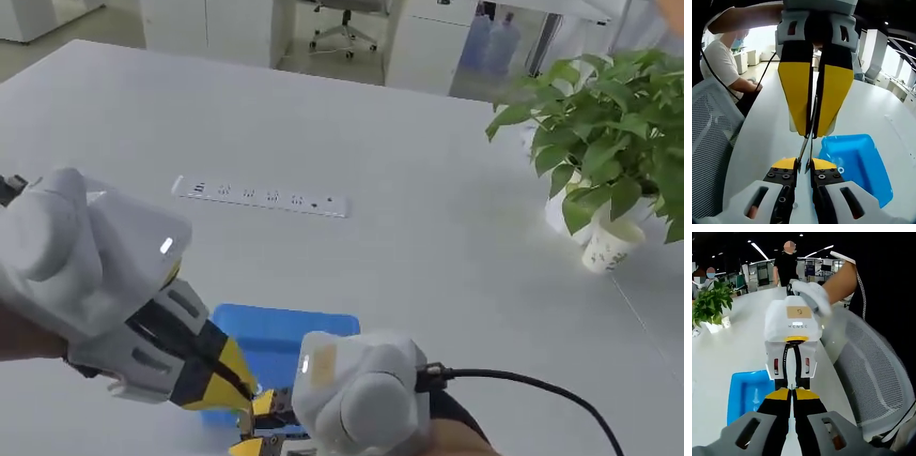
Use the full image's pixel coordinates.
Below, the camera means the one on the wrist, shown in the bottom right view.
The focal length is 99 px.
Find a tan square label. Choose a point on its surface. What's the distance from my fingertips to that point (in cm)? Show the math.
Where the fingertips would meet: pixel (793, 390), depth ≈ 11.6 cm
Tan square label: pixel (799, 312), depth ≈ 9.7 cm
Forward = object depth - fingertip depth = 9.7 - 11.6 = -1.9 cm
Right of the fingertips ≈ 0.5 cm
Down from the fingertips ≈ -9.1 cm
Total distance = sqrt(forward^2 + right^2 + down^2) = sqrt((-1.9)^2 + 0.5^2 + (-9.1)^2) = 9.3 cm
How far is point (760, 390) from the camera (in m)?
0.253
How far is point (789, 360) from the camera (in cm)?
33.6
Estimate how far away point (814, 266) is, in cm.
382.4
